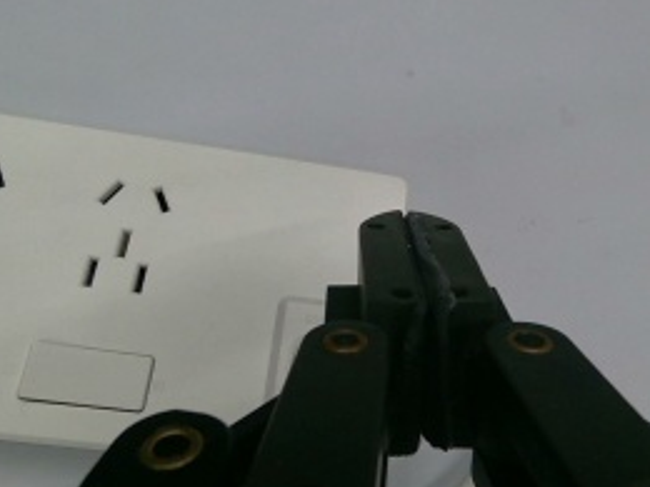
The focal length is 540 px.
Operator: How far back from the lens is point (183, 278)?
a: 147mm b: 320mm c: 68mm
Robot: a
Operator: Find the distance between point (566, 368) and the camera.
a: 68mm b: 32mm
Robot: a
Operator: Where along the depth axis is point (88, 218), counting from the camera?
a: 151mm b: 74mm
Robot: a
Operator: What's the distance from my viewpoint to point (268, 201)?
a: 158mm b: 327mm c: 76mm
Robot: a
